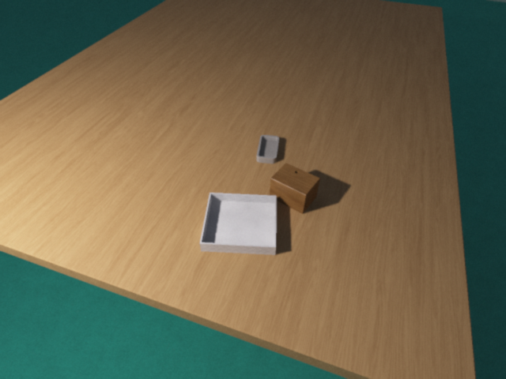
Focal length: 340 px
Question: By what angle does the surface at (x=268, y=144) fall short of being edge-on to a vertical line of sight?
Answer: 89°

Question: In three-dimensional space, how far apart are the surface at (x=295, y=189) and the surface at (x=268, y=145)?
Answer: 7 in

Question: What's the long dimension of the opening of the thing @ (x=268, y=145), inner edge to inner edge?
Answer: 3 in

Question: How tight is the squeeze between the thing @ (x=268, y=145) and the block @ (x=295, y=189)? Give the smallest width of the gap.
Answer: 2 in

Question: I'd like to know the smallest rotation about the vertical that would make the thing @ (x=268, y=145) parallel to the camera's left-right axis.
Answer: 82°

